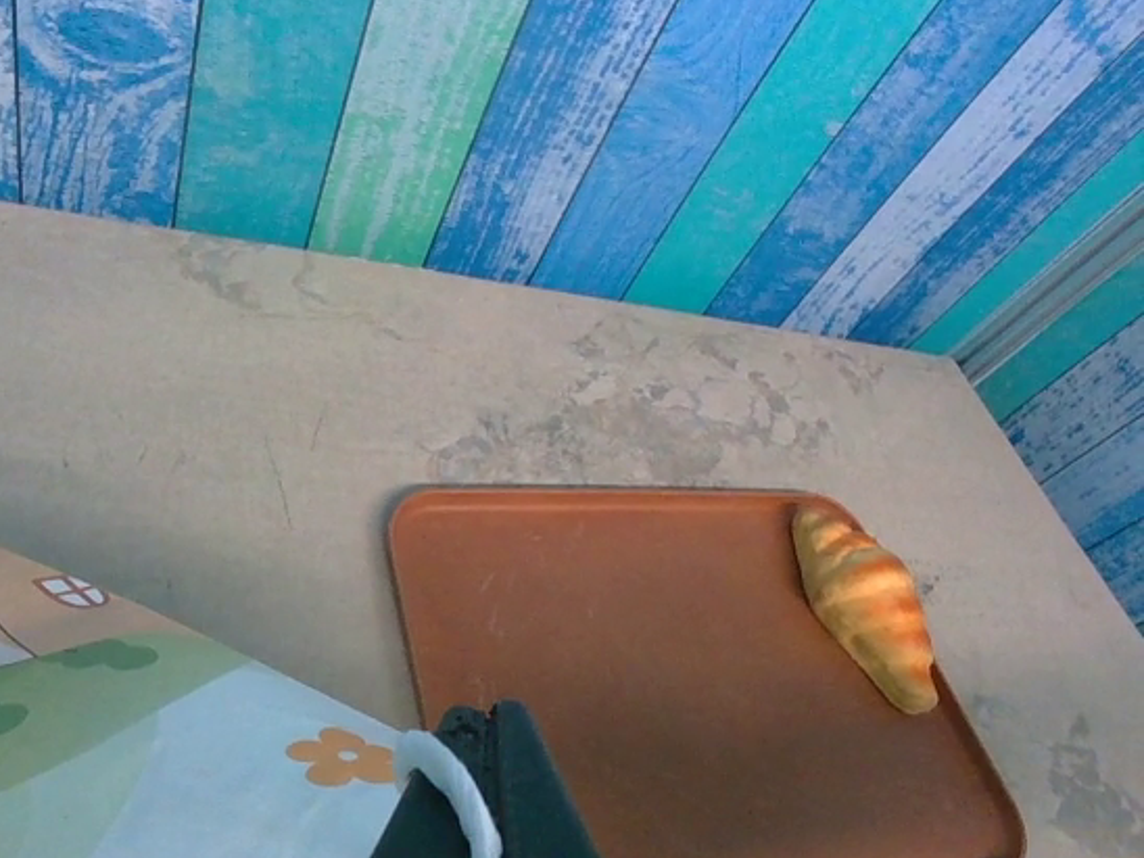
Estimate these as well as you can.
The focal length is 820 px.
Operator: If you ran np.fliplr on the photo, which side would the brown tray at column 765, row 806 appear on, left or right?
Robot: left
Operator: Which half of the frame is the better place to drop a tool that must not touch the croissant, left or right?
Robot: left
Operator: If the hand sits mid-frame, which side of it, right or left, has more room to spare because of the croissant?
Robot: left
